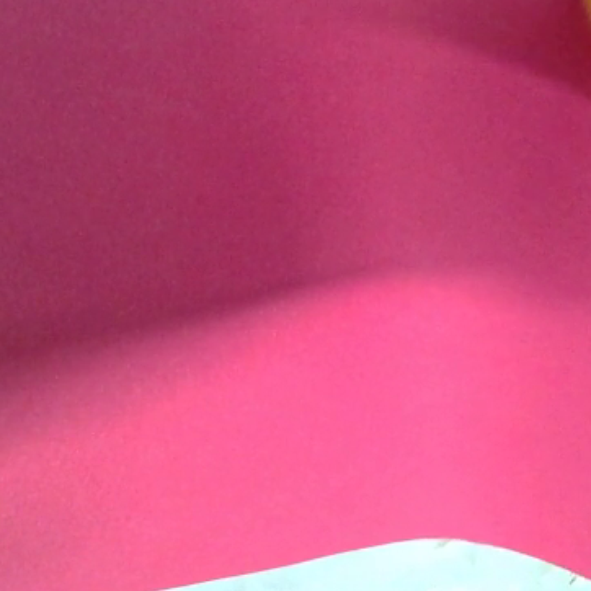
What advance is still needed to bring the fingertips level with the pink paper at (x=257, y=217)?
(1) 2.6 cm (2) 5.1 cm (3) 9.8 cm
(1)
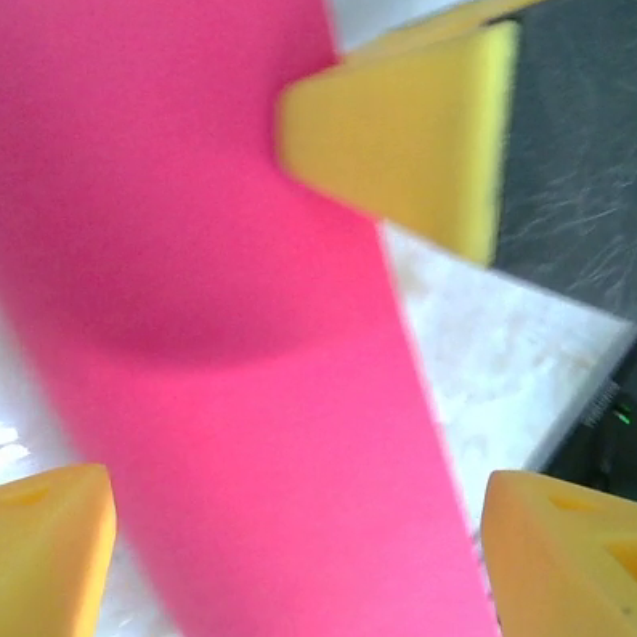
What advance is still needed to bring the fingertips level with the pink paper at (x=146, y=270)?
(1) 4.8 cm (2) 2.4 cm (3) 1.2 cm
(1)
